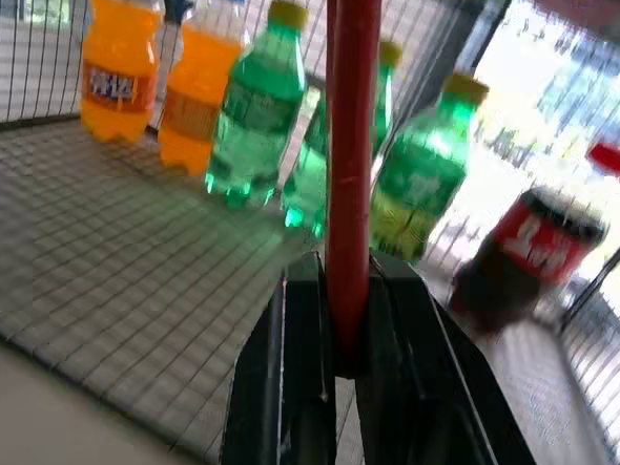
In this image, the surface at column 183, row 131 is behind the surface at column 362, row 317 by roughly 26.1 centimeters.
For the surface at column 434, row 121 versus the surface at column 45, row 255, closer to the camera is the surface at column 45, row 255.
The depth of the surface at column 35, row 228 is 24.8 centimeters.
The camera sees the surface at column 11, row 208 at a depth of 25.5 centimeters.
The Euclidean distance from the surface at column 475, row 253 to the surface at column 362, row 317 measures 28.0 centimeters.
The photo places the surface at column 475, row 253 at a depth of 32.6 centimeters.
